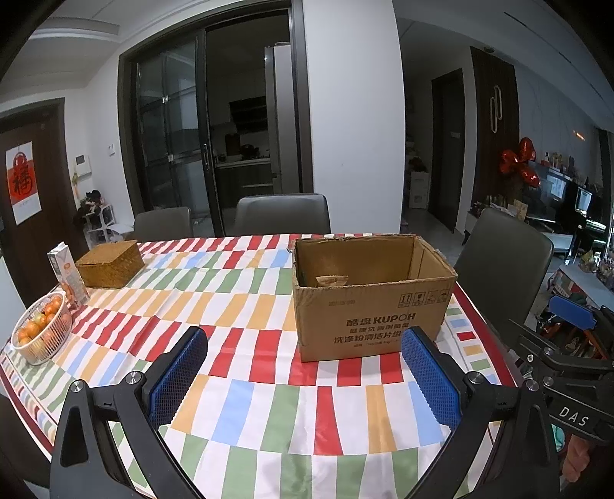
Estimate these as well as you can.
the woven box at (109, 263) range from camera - 0.52 meters.
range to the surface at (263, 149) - 3.38 meters.
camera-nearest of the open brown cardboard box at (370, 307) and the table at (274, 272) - The open brown cardboard box.
